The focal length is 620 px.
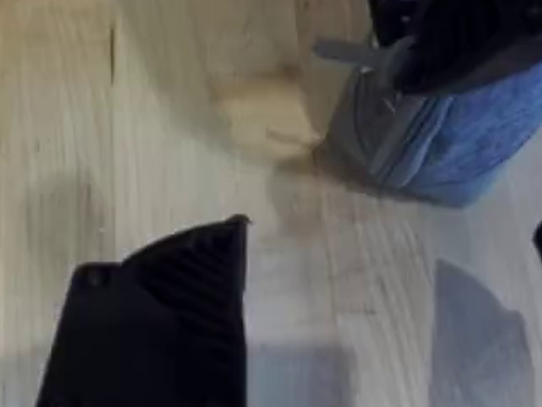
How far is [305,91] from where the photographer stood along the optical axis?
11.94 inches

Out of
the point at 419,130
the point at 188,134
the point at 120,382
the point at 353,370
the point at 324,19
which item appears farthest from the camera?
the point at 324,19

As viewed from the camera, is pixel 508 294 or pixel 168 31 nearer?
pixel 508 294

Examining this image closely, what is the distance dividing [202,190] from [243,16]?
0.094 m

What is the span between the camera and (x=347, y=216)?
0.286 meters

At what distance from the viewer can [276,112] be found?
0.298 m

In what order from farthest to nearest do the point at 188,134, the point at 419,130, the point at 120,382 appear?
the point at 188,134 > the point at 419,130 > the point at 120,382

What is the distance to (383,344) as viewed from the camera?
27.0 centimetres

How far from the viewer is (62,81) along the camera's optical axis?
0.291 metres

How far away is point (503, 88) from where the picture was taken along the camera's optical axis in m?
0.240

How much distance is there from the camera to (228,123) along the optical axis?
0.294 meters

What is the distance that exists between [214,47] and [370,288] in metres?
0.138

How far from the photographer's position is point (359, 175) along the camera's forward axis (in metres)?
0.293

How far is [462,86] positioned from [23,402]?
203 millimetres

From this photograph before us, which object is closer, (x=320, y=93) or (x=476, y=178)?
(x=476, y=178)

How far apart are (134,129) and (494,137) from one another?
6.21 inches

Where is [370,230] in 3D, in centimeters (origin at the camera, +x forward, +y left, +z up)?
(28.6, -4.5, -1.2)

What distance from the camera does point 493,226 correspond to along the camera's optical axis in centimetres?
29.2

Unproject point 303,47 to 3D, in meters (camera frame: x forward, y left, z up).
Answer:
(0.311, -0.016, 0.078)

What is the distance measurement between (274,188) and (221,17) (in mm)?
93

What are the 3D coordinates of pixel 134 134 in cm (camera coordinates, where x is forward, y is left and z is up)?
(28.7, 6.3, 3.2)

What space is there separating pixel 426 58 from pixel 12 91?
19.2 cm

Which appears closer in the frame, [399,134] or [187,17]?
[399,134]
